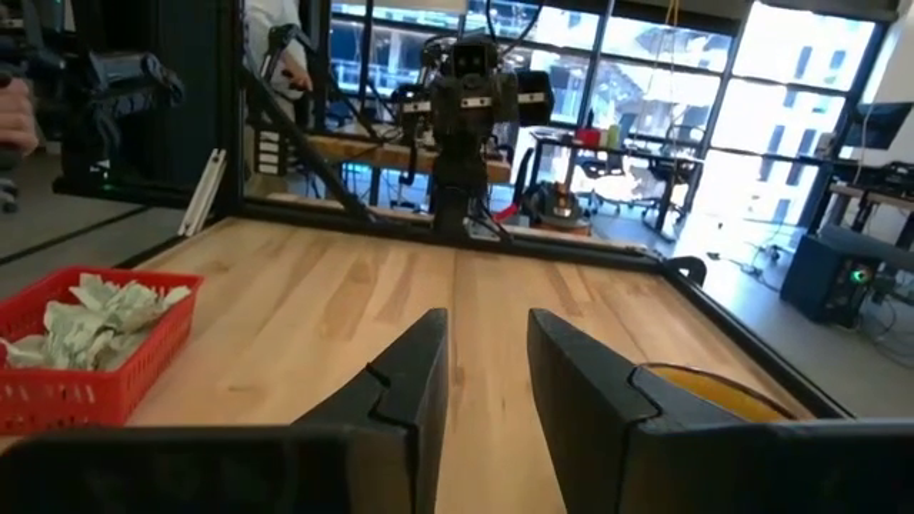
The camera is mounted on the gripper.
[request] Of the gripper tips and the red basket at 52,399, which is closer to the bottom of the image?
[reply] The red basket at 52,399.
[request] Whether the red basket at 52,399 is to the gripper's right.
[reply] No.
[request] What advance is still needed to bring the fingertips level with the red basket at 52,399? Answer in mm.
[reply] 132mm.
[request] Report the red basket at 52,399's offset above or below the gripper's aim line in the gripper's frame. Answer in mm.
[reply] Down: 122mm.
